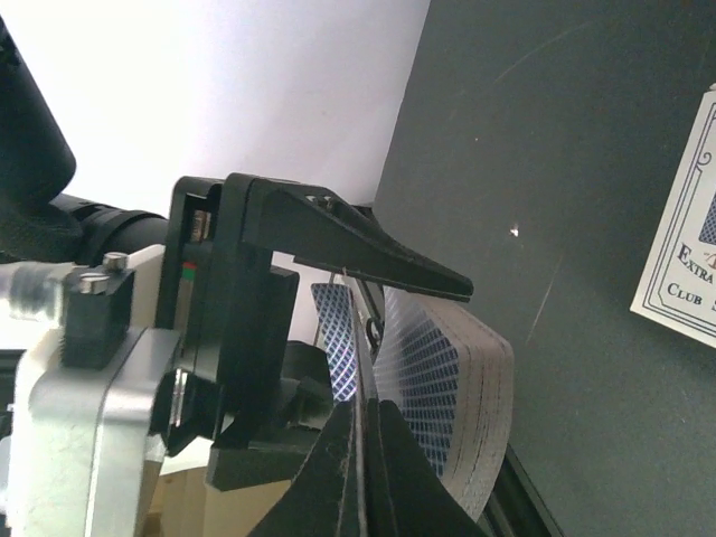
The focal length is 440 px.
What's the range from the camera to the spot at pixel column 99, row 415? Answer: Around 8.7 cm.
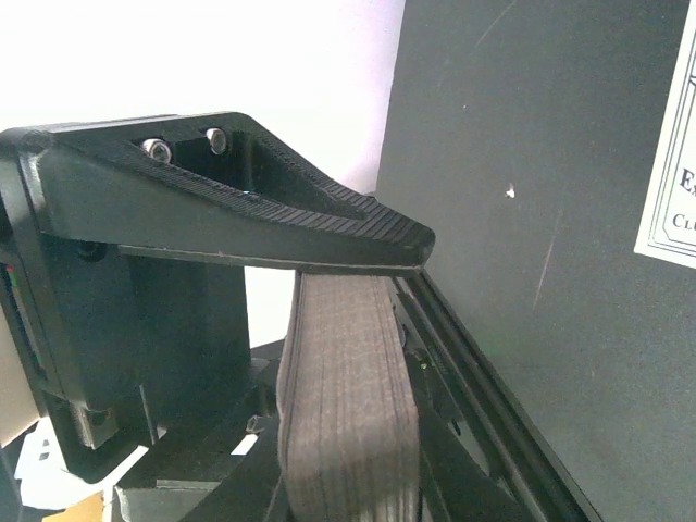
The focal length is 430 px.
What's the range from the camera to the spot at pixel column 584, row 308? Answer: Around 21.3 cm.
